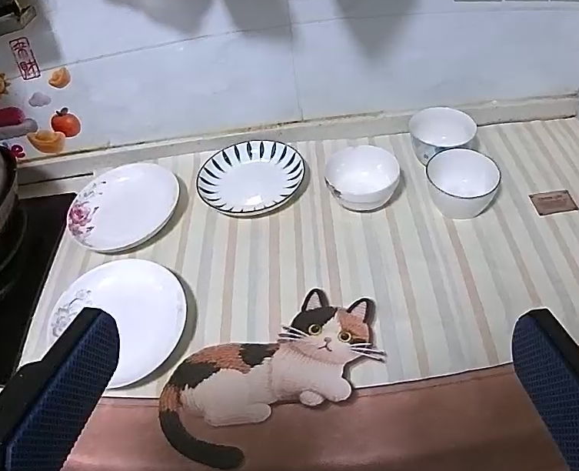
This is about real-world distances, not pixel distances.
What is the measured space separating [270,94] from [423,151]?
0.28 m

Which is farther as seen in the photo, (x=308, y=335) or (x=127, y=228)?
(x=127, y=228)

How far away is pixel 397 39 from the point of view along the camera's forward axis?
2.330 feet

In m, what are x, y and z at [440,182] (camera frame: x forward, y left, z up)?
(0.680, -0.224, 0.077)

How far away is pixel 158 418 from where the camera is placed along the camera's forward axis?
1.745 ft

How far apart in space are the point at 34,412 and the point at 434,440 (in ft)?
1.60

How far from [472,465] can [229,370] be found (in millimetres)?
316

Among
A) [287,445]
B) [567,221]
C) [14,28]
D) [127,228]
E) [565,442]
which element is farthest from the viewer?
[127,228]

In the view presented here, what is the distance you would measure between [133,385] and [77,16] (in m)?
0.56

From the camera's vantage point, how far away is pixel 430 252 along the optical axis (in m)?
0.65

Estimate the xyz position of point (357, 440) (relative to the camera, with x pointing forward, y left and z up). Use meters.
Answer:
(0.490, -0.071, -0.228)

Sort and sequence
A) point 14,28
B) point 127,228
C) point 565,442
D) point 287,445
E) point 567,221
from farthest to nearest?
1. point 127,228
2. point 567,221
3. point 14,28
4. point 287,445
5. point 565,442

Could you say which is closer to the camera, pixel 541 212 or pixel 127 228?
pixel 541 212

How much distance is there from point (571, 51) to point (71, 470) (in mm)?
1032

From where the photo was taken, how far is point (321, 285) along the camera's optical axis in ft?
2.11

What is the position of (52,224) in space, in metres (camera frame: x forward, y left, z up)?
(0.789, 0.428, 0.010)

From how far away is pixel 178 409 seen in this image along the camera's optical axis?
539 mm

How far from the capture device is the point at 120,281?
0.67 m

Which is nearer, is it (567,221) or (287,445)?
(287,445)

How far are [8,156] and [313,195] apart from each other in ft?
1.70

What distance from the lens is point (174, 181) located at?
802 millimetres

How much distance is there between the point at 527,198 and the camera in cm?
69.0

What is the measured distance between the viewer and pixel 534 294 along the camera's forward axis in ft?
1.89
